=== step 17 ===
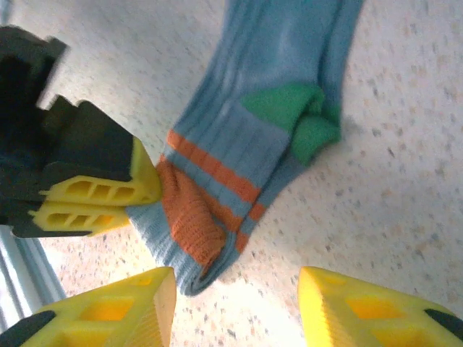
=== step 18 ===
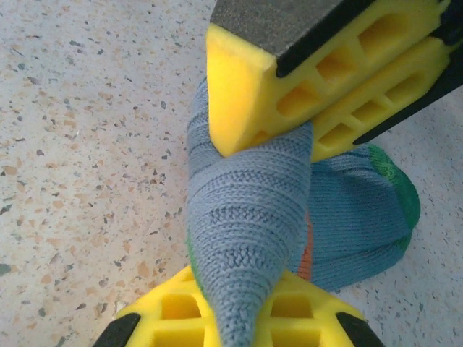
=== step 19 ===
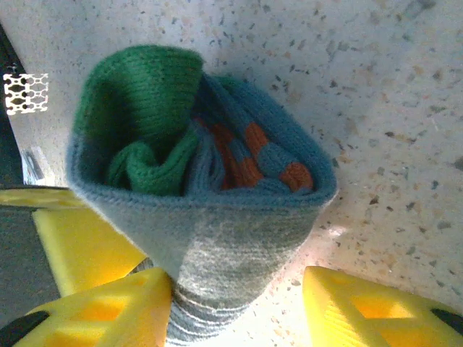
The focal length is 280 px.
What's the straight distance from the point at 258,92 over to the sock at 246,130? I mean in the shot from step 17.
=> The actual distance between the point at 258,92 and the sock at 246,130 is close to 25mm.
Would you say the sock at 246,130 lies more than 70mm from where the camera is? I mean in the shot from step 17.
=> yes
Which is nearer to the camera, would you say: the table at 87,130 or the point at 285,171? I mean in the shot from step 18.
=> Between the point at 285,171 and the table at 87,130, the nearer to the camera turns out to be the point at 285,171.
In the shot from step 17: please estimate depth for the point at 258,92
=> The distance between the lens and the point at 258,92 is 169mm.
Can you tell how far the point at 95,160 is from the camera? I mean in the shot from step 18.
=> The estimated depth of the point at 95,160 from the camera is 109mm.
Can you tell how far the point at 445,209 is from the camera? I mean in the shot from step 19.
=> Seen from the camera, the point at 445,209 lies at a depth of 69mm.
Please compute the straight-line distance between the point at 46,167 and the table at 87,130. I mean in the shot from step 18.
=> The direct distance between the point at 46,167 and the table at 87,130 works out to 22mm.
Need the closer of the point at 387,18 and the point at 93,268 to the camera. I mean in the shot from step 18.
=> Comparing the point at 387,18 and the point at 93,268, the smaller distance from the camera belongs to the point at 387,18.
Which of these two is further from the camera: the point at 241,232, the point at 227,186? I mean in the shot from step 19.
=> For the point at 241,232 versus the point at 227,186, the deeper object is the point at 227,186.
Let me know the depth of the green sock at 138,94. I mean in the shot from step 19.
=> The green sock at 138,94 has a depth from the camera of 75mm.
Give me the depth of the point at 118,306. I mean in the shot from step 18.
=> From where the picture was taken, the point at 118,306 is about 91mm away.
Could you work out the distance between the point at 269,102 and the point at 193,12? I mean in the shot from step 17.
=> The distance separating the point at 269,102 and the point at 193,12 is roughly 115mm.
